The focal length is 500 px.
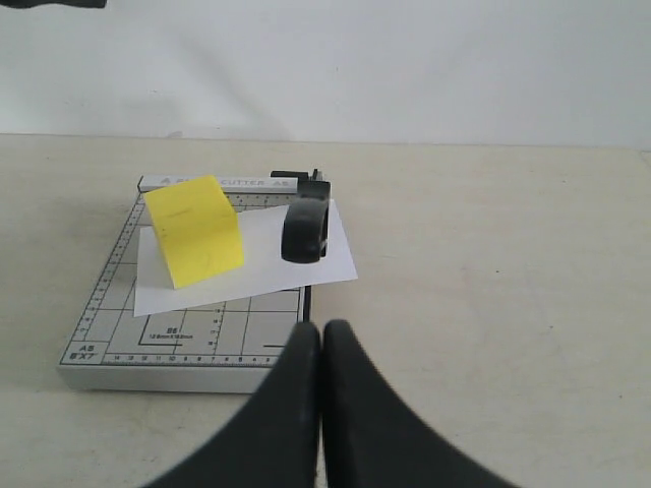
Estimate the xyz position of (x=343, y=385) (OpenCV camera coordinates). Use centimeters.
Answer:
(0.3, 2.8, 8.6)

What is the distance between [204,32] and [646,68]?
50.2 cm

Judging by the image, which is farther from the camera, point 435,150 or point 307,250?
point 435,150

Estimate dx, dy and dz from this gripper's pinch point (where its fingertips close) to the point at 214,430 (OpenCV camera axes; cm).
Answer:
(-8.0, 12.1, 25.0)

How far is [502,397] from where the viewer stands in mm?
388

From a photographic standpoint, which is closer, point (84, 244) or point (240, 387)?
point (240, 387)

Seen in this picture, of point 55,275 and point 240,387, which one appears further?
point 55,275

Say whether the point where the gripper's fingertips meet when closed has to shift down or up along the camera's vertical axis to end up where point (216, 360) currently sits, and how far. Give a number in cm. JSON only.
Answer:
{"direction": "down", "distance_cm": 7.1}

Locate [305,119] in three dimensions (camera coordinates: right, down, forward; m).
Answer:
(-0.023, -0.131, 0.643)

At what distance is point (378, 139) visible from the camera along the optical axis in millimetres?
659

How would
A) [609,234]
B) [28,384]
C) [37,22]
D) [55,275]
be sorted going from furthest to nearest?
[37,22]
[609,234]
[55,275]
[28,384]

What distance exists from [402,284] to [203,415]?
0.687 ft

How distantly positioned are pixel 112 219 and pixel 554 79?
0.53 m

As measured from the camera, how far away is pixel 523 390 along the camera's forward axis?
1.288 feet

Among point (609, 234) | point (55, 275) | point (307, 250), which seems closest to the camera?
point (307, 250)

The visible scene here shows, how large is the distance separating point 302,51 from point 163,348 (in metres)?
0.37

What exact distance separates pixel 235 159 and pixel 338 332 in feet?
1.81

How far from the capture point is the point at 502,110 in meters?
0.62

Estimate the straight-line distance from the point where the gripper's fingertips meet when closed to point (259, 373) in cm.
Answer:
26.4

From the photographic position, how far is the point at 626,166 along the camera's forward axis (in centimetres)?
62.0

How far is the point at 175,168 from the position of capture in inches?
24.49

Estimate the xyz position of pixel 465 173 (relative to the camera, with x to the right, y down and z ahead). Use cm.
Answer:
(17.2, -5.8, 61.0)

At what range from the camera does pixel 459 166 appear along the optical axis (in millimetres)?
621

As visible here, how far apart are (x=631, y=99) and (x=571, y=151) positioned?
0.09 metres

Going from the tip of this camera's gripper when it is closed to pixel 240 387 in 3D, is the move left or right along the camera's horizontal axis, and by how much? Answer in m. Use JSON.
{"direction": "left", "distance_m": 0.063}

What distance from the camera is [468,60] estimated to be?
57.8cm

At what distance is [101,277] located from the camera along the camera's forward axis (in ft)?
1.43
